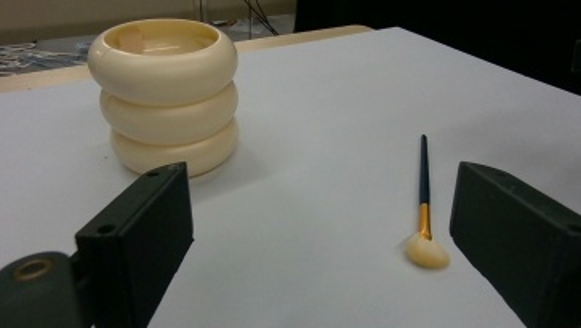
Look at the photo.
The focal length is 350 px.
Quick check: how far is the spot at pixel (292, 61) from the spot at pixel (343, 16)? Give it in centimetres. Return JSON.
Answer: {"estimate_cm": 104.0}
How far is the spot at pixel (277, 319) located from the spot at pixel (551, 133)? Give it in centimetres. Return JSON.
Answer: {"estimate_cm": 37.4}
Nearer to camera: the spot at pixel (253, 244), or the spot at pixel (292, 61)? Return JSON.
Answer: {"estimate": "spot at pixel (253, 244)"}
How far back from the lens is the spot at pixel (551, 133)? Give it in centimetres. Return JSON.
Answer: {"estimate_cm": 38.2}
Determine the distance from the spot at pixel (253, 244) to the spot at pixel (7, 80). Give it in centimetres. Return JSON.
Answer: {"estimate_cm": 40.9}
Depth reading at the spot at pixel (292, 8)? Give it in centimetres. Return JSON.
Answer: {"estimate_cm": 182.5}
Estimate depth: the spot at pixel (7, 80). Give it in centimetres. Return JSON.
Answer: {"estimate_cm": 42.6}
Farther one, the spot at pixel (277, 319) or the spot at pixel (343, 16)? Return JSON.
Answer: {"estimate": "spot at pixel (343, 16)"}
